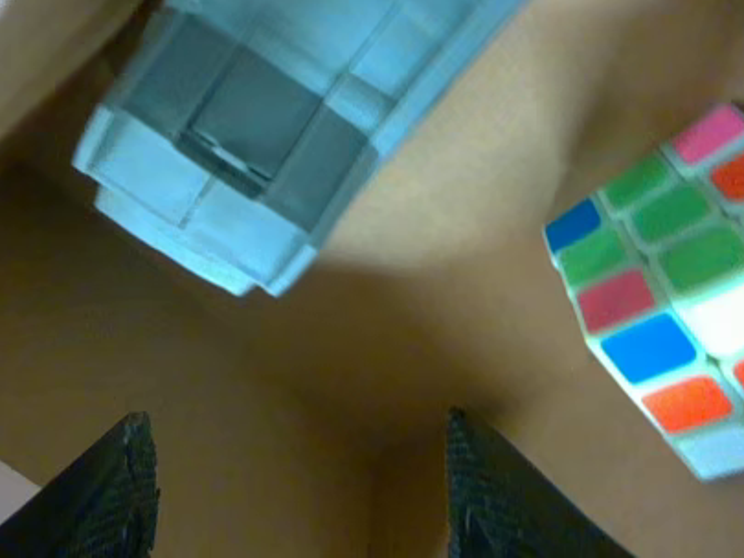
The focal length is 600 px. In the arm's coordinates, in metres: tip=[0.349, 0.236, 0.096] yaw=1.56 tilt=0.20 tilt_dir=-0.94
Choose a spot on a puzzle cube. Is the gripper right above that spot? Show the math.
Puzzle cube: pixel (717, 252)
Where the gripper would land: (341, 168)
Offset right in the image ≈ 0.083 m
Offset up in the image ≈ 0.010 m (measured parallel to the ground, though from here the point appears below the landing spot)
Image right, in the arm's axes = (cos(yaw), sin(yaw)) = (cos(1.56), sin(1.56)) = (0.011, 1.000)
Image up, in the arm's axes = (-sin(yaw), cos(yaw)) = (-1.000, 0.011)
Move = offset right × image right + offset up × image up = 0.083 × (0.011, 1.000) + 0.010 × (-1.000, 0.011) = (-0.009, 0.083) m
Goal = tip + move = (0.349, 0.236) + (-0.009, 0.083) = (0.340, 0.319) m
Distance to move = √((-0.009)² + 0.083²) = 0.083 m
Lined up (within 0.02 m)? 0.083 ≥ 0.02, so no
